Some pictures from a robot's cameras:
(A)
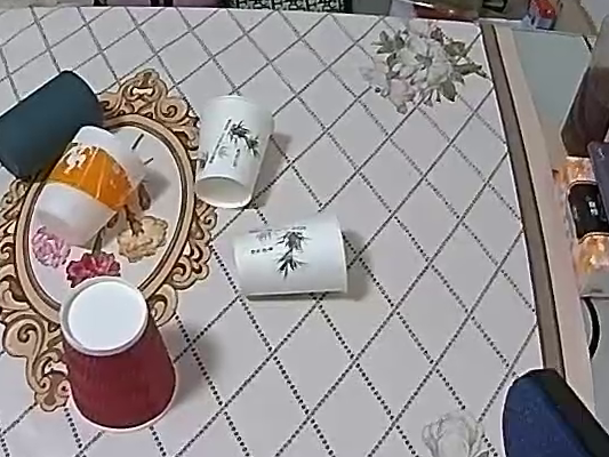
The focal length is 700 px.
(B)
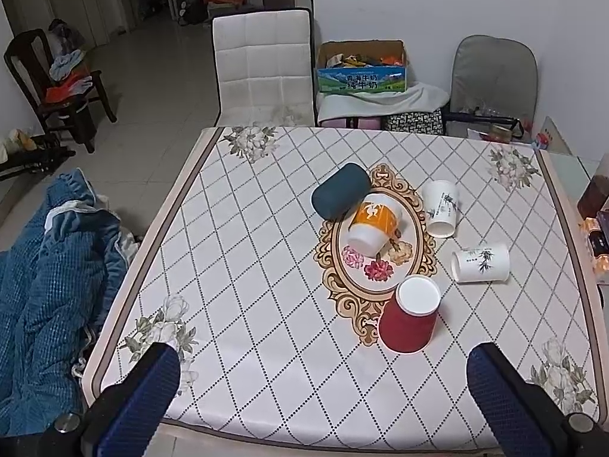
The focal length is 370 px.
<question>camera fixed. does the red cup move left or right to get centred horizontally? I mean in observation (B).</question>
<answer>Left</answer>
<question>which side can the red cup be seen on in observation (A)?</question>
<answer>Left</answer>
